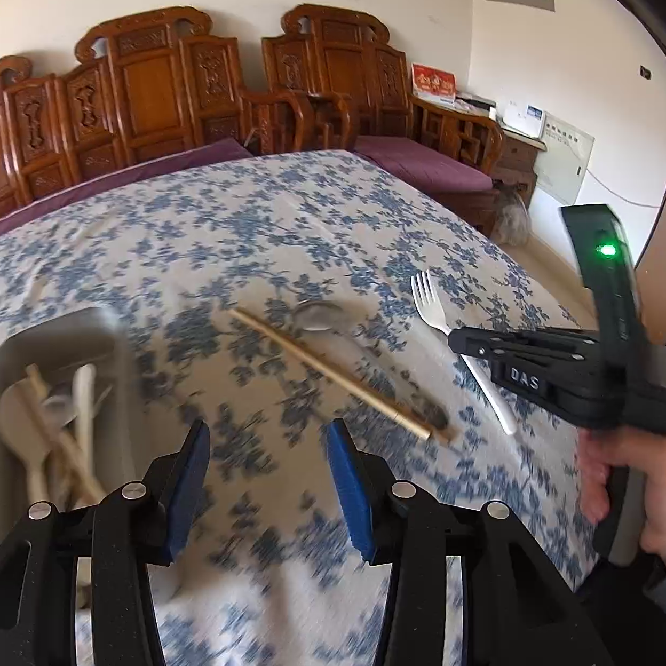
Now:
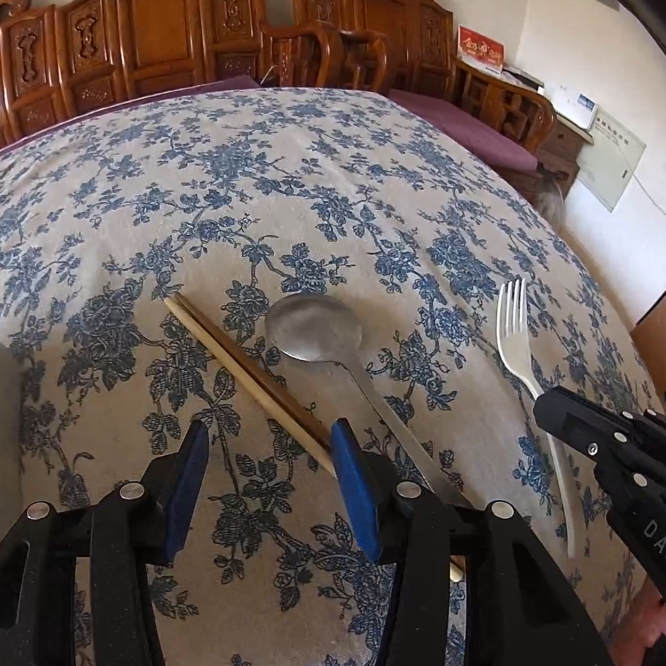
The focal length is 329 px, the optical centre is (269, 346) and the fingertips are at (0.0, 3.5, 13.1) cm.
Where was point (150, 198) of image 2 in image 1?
[198, 252]
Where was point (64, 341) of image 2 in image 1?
[165, 338]
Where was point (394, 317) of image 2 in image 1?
[364, 308]
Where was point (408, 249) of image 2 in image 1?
[370, 270]
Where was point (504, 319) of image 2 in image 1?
[420, 295]
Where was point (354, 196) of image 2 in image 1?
[333, 240]
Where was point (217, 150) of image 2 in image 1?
[235, 215]
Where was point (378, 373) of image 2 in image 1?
[357, 336]
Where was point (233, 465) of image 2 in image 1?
[287, 385]
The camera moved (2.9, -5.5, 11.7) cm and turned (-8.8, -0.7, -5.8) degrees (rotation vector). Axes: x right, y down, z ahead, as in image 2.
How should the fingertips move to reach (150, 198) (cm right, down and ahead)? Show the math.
In image 1: (198, 252)
Lens distortion: too large to triangulate
Depth ≈ 22.1 cm
Right of the camera ≈ -9.1 cm
Down from the camera ≈ -11.2 cm
From the fingertips = (right, down, depth) - fingertips = (-9.1, -11.2, 22.1) - (0.0, 3.5, 13.1) = (-9.1, -14.7, 9.0) cm
Is that point where the fingertips would close? no
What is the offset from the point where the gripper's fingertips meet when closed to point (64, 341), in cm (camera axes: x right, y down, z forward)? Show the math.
In image 1: (165, 338)
Lens distortion: too large to triangulate
Depth ≈ 15.6 cm
Right of the camera ≈ -11.3 cm
Down from the camera ≈ -0.3 cm
From the fingertips = (right, down, depth) - fingertips = (-11.3, -0.3, 15.6) - (0.0, 3.5, 13.1) = (-11.3, -3.8, 2.5) cm
Is that point where the fingertips would close? no
